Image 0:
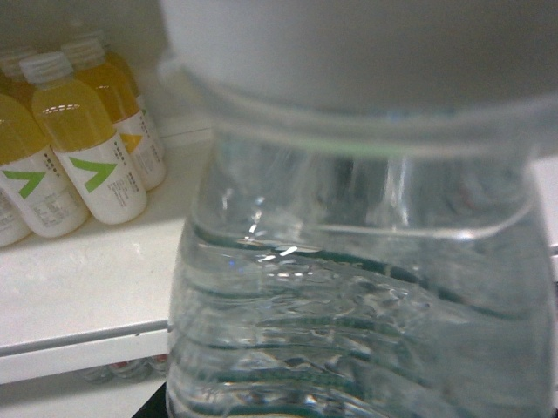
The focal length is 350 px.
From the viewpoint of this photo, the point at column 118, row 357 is 304 mm away.
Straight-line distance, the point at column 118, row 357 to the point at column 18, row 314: 110 mm.
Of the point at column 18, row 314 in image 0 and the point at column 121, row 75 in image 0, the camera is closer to the point at column 18, row 314 in image 0.
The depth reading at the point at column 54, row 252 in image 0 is 393 mm.
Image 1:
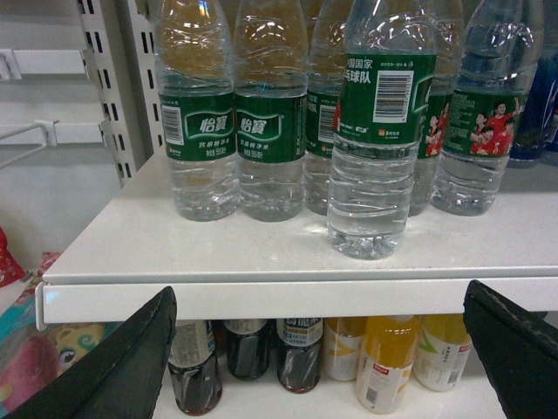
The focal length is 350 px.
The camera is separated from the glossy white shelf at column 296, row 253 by 289 mm.
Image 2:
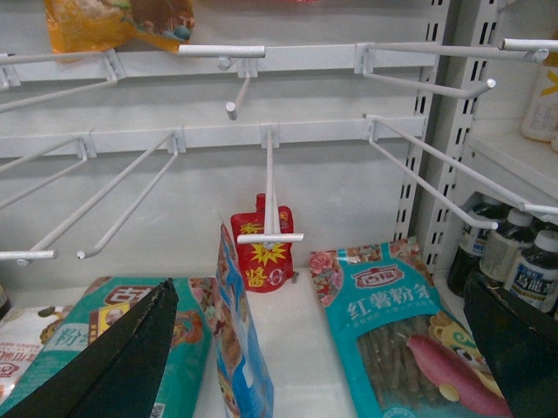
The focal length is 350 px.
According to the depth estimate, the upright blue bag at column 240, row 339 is 315 mm from the camera.
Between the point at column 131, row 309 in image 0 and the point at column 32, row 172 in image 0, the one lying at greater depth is the point at column 32, row 172 in image 0.
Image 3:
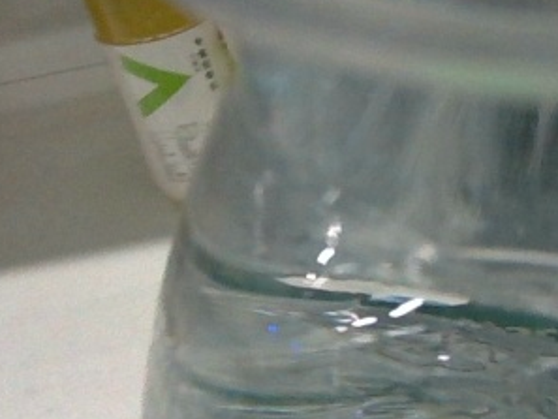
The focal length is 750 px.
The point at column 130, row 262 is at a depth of 408 mm.
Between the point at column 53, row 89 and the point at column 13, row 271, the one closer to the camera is the point at column 13, row 271.
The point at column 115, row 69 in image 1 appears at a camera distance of 518 mm.
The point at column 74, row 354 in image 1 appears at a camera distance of 440 mm.
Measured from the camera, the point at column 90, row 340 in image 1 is 460 mm away.
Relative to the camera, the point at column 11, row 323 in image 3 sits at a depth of 390 mm.
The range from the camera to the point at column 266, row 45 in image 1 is 263 mm.
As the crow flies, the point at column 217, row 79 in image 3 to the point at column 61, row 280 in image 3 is 133 mm.
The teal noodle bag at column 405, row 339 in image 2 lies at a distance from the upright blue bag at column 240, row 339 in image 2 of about 237 mm.
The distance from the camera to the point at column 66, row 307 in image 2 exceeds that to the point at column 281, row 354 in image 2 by 81 mm.
